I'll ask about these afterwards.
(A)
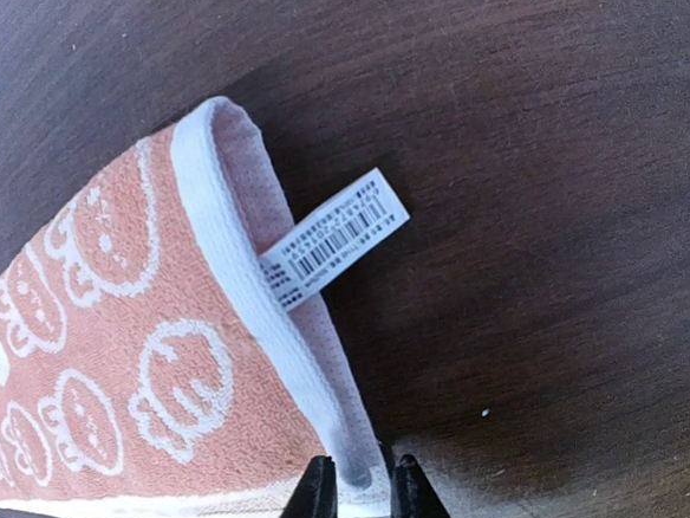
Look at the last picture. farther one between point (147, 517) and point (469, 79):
Point (147, 517)
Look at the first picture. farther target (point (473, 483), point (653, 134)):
Point (473, 483)
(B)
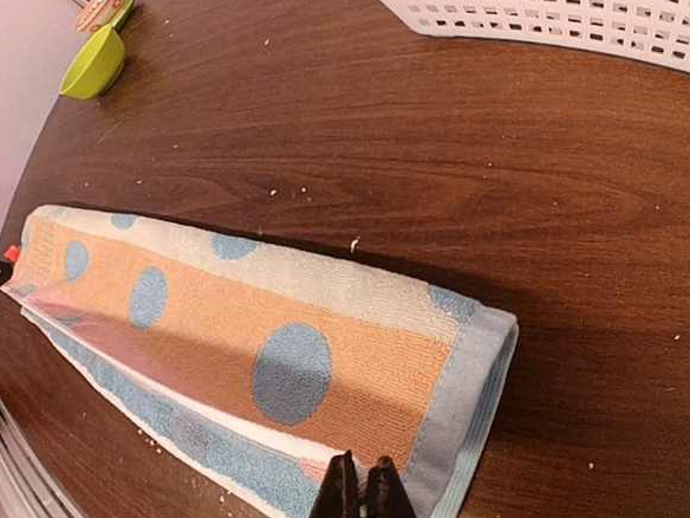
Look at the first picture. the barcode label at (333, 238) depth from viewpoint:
9.4 cm
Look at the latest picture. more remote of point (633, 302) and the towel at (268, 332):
The towel at (268, 332)
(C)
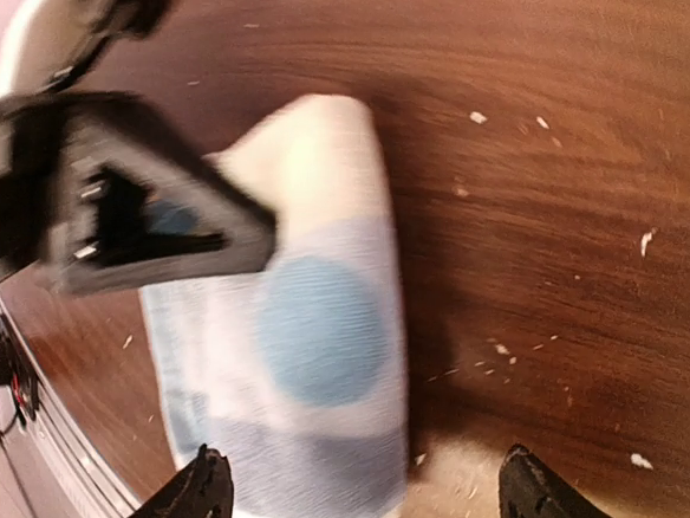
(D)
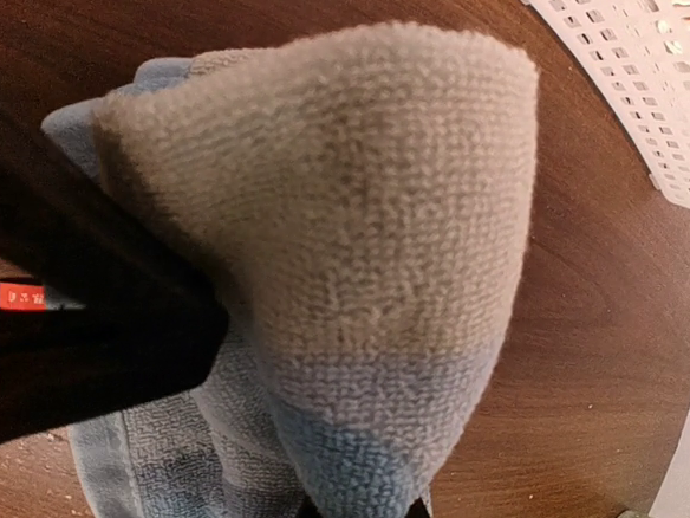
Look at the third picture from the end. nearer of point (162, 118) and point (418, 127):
Point (418, 127)
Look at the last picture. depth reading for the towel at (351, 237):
4.9 cm
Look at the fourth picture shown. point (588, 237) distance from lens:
17.3 cm
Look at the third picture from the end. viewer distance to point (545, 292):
14.8 cm
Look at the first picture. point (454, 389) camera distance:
9.9 cm
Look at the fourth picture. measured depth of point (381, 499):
5.5 cm
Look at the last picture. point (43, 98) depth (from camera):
8.3 cm
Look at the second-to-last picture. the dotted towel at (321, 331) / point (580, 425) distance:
8.5 cm
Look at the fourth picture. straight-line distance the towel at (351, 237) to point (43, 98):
10.1 cm
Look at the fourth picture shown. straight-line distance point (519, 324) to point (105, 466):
15.6 cm
